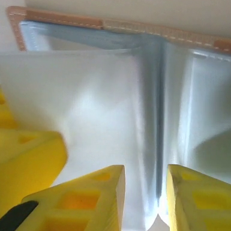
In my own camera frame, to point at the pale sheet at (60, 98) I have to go up.
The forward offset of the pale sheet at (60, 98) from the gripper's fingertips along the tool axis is 0.6 centimeters.
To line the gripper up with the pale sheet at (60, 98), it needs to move 3.1 centimeters to the left.
